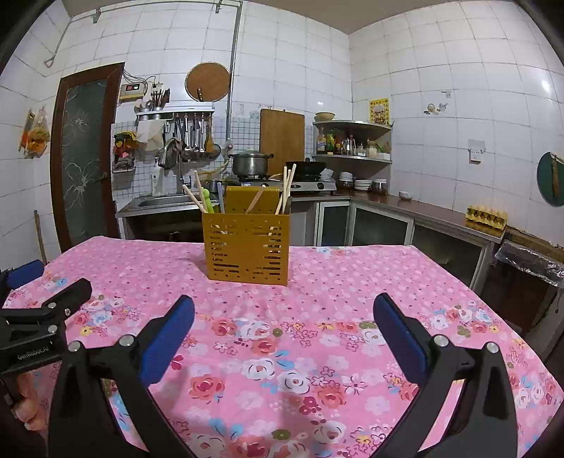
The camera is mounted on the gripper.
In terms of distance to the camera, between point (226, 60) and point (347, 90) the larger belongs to point (347, 90).
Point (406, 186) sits 164 cm from the camera.
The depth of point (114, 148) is 113 cm.
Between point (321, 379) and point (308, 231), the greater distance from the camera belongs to point (308, 231).
